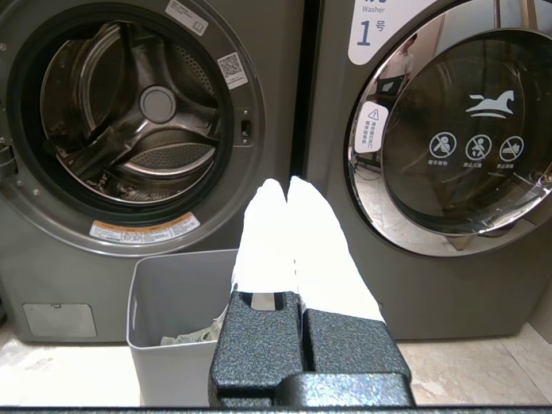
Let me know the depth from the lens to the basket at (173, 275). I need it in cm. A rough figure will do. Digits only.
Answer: 83
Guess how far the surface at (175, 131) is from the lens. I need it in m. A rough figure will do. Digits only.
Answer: 1.23
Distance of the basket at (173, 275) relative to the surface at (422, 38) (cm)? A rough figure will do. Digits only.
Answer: 69
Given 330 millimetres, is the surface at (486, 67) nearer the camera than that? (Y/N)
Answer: N.
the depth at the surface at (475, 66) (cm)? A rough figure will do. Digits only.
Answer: 72
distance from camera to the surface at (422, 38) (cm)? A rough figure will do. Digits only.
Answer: 67
